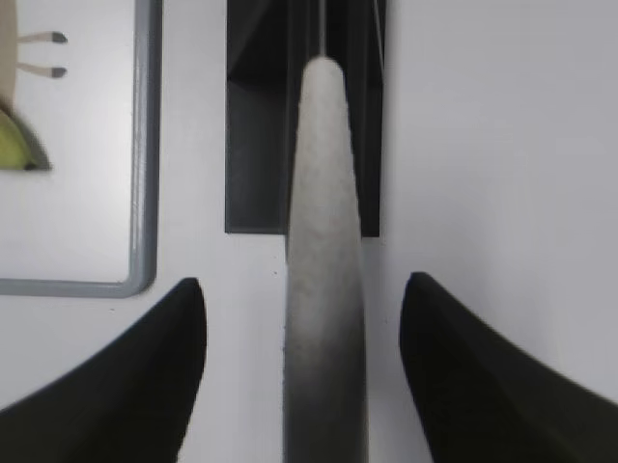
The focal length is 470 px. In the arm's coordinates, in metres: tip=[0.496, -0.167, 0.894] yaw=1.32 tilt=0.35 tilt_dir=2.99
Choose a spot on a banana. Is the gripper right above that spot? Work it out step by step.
Banana: at (15, 154)
Going straight down, the gripper lands at: (306, 312)
Error right in the picture ~ -0.128 m
Error up in the picture ~ 0.043 m
Picture right, in the arm's axes = (cos(yaw), sin(yaw)) = (cos(1.32), sin(1.32)) = (0.248, 0.969)
Picture up, in the arm's axes = (-sin(yaw), cos(yaw)) = (-0.969, 0.248)
Move = error right * picture right + error up * picture up = -0.128 * (0.248, 0.969) + 0.043 * (-0.969, 0.248) = (-0.073, -0.113) m
Goal = tip + move = (0.496, -0.167) + (-0.073, -0.113) = (0.423, -0.280) m
Length of the move = sqrt((-0.073)**2 + (-0.113)**2) = 0.135 m
Lined up (within 0.02 m)? 0.135 >= 0.02, so no
